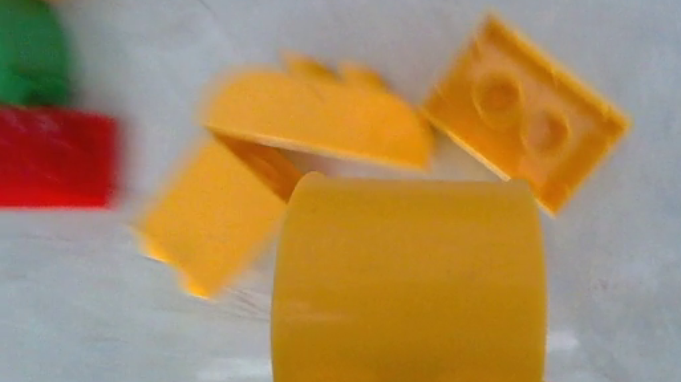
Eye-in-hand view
Q1. Would the centre of the photo get closer to the green brick at (21, 41) if the green brick at (21, 41) were nudged slightly rightward?
A1. Yes

Q2. To bring the green brick at (21, 41) horizontally closer to the orange lego at (505, 104), is moving it rightward in the image the wrong way?
A2. No

